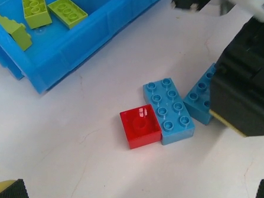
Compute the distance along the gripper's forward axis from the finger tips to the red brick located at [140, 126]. About 11.4cm, forward only.
